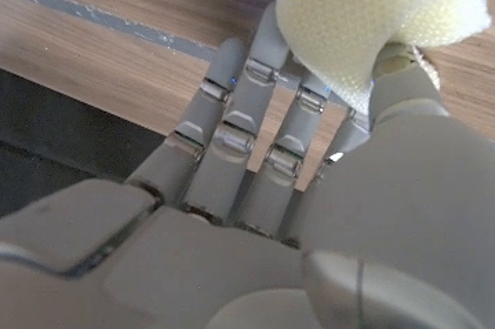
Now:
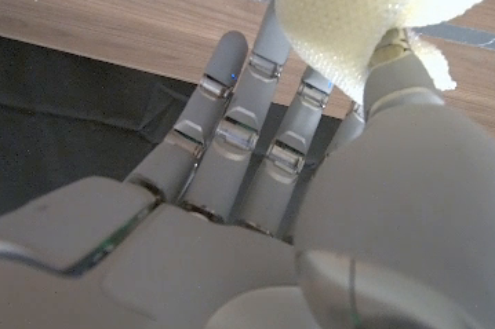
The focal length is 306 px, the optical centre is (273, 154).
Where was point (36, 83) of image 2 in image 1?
[40, 124]
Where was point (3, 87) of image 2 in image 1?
[7, 124]
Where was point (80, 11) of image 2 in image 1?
[87, 64]
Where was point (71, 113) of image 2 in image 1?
[66, 160]
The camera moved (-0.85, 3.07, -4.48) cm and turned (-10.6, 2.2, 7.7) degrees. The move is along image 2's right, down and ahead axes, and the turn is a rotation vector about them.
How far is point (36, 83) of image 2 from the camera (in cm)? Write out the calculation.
In image 1: (40, 124)
Lens distortion: small, but non-square pixels can throw off triangulation
Depth by eye ≈ 54.2 cm
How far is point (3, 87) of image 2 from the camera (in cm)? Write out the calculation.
In image 1: (7, 124)
Lens distortion: small, but non-square pixels can throw off triangulation
Depth by eye ≈ 54.7 cm
